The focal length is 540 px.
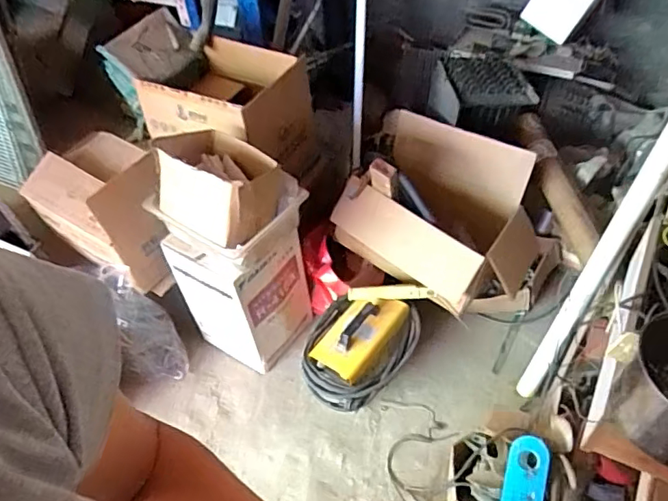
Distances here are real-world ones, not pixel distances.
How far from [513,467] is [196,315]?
93.5 cm

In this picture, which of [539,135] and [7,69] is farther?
[7,69]

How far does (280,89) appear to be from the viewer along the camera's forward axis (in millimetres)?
1468

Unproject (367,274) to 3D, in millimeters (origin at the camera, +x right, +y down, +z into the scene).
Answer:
(102, 76, 1617)

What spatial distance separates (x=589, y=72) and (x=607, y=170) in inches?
15.80

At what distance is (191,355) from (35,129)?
43.26 inches

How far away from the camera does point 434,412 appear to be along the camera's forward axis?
1.403 meters

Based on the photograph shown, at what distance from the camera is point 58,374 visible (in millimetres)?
228

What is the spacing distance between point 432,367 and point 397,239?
1.342 ft

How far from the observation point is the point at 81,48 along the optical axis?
2.485 meters

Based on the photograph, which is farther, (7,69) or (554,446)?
(7,69)

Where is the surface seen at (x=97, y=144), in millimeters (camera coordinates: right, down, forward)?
(-636, -283, 1507)

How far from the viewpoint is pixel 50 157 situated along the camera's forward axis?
1.409 m

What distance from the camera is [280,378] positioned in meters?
1.555

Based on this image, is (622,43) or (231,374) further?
(622,43)

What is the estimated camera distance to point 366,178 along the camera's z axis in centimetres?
141.1

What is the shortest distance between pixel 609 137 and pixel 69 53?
2328 mm

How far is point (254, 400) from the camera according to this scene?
5.053ft

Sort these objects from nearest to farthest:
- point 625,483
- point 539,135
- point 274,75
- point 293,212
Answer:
point 625,483, point 293,212, point 274,75, point 539,135

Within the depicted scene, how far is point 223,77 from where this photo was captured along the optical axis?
1595mm

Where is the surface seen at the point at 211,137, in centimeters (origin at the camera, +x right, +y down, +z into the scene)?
(-27.7, -25.5, 126.4)

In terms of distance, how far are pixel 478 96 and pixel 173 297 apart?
1048mm

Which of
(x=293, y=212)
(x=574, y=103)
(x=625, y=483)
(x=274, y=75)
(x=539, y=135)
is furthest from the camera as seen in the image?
(x=574, y=103)
